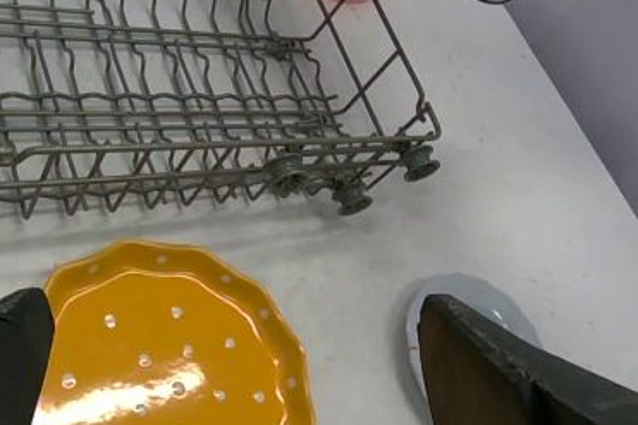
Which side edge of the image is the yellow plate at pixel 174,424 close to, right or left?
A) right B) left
B)

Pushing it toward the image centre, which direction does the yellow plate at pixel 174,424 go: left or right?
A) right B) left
A)

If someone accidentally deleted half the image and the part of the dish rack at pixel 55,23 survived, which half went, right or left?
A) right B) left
A)

